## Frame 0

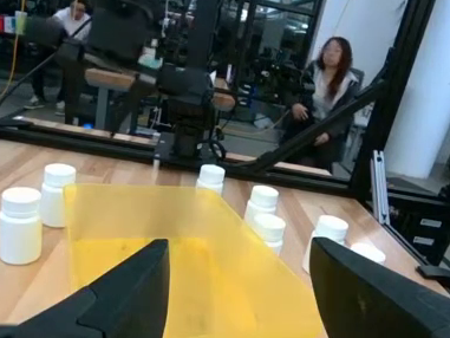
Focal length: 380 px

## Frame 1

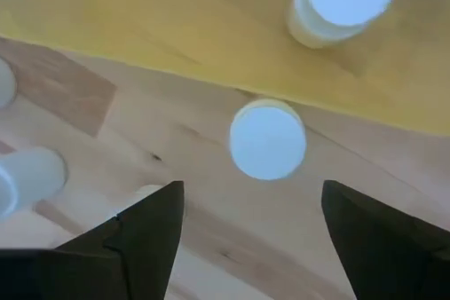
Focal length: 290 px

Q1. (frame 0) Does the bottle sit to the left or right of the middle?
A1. Left.

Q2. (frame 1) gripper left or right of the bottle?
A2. Right.

